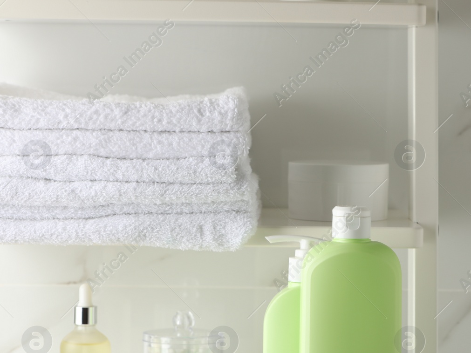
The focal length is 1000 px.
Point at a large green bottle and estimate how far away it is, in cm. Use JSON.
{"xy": [350, 346], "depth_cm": 88.4}
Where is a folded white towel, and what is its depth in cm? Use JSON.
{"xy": [120, 231], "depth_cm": 91.9}
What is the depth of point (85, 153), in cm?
92.1
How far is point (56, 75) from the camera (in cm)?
107.0
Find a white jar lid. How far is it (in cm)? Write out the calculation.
Location: (337, 171)
Endpoints: (289, 171), (388, 171)
Size in pixels = 388 − 289 = 99 px
Physical size ≈ 9.6 cm
Depth = focal length × physical size / size in pixels = 1000 × 9.6 / 99 = 97.0 cm
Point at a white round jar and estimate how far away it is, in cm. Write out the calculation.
Location: (337, 187)
Endpoints: (289, 190), (388, 185)
Size in pixels = √((388 − 289)² + (190 − 185)²) = 99 px
Physical size ≈ 9.6 cm
Depth = focal length × physical size / size in pixels = 1000 × 9.6 / 99 = 97.0 cm
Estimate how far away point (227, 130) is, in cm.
92.4
